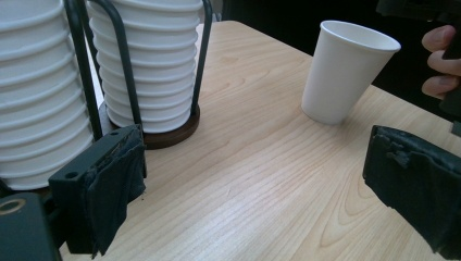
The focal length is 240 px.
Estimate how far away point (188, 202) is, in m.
0.193
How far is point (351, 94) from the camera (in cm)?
27.9
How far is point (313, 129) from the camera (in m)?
0.297
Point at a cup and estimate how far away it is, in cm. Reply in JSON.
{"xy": [354, 51], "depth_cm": 24.4}
